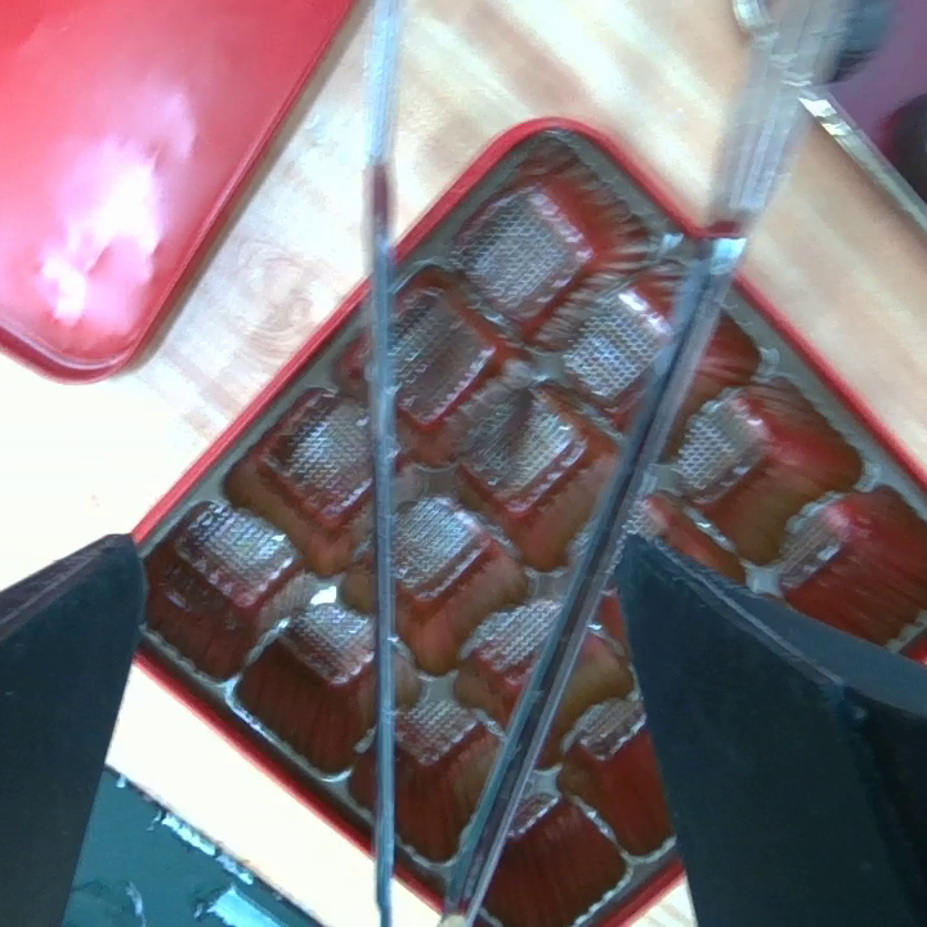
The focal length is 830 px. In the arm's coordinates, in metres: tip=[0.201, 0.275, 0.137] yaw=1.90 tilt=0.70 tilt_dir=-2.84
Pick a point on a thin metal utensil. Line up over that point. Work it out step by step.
Thin metal utensil: pixel (796, 46)
Where the gripper would land: (375, 466)
Offset right in the picture ≈ 0.124 m
Offset up in the picture ≈ 0.118 m
Picture right, in the arm's axes = (cos(yaw), sin(yaw)) = (cos(1.90), sin(1.90)) = (-0.323, 0.946)
Picture up, in the arm's axes = (-sin(yaw), cos(yaw)) = (-0.946, -0.323)
Move = offset right · picture right + offset up · picture up = 0.124 · (-0.323, 0.946) + 0.118 · (-0.946, -0.323) = (-0.152, 0.079) m
Target = tip + move = (0.201, 0.275) + (-0.152, 0.079) = (0.049, 0.354) m
Distance to move = √((-0.152)² + 0.079²) = 0.171 m
Already lined up (within 0.02 m)? 0.171 ≥ 0.02, so no
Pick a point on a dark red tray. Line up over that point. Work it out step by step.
Dark red tray: pixel (12, 143)
Where the gripper would land: (375, 466)
Offset right in the picture ≈ -0.109 m
Offset up in the picture ≈ 0.095 m
Picture right, in the arm's axes = (cos(yaw), sin(yaw)) = (cos(1.90), sin(1.90)) = (-0.323, 0.946)
Picture up, in the arm's axes = (-sin(yaw), cos(yaw)) = (-0.946, -0.323)
Move = offset right · picture right + offset up · picture up = -0.109 · (-0.323, 0.946) + 0.095 · (-0.946, -0.323) = (-0.055, -0.134) m
Target = tip + move = (0.201, 0.275) + (-0.055, -0.134) = (0.146, 0.141) m
Distance to move = √((-0.055)² + (-0.134)²) = 0.145 m
Already lined up (within 0.02 m)? 0.145 ≥ 0.02, so no
